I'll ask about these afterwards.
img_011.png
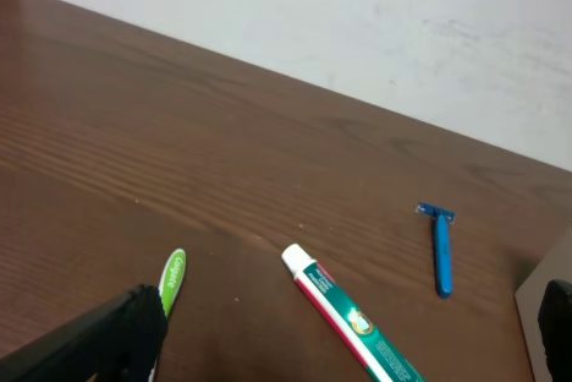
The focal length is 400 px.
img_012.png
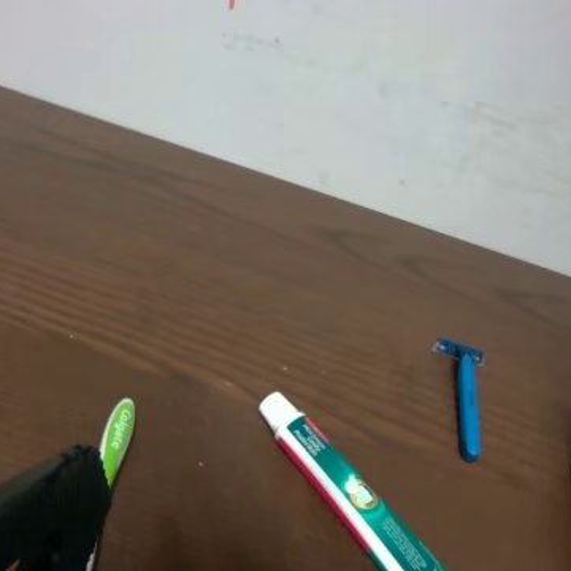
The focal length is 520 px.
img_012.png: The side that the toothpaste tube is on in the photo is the right.
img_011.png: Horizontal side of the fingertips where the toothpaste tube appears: right
